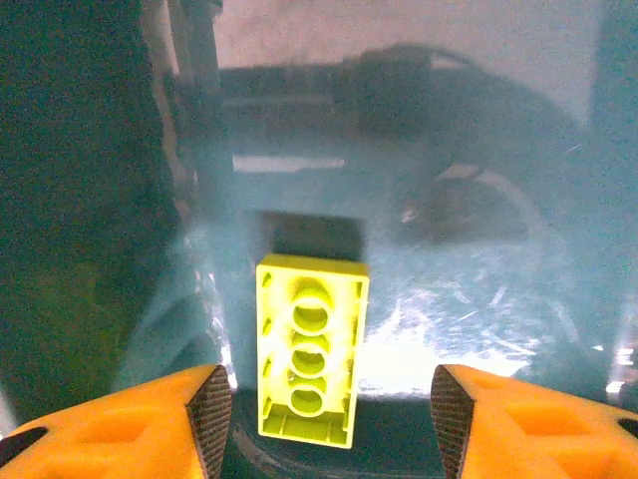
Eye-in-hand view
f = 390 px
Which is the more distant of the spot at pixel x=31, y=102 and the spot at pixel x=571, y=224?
The spot at pixel x=571, y=224.
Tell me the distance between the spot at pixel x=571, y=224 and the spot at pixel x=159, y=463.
Approximately 11.3 cm.
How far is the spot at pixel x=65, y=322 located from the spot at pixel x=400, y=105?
Approximately 9.5 cm.
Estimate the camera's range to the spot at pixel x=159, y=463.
Approximately 5.8 cm.
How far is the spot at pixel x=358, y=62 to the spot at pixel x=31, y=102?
Approximately 7.3 cm.
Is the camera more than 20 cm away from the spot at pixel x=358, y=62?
No.
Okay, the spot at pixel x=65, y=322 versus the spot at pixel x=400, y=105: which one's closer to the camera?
The spot at pixel x=65, y=322.
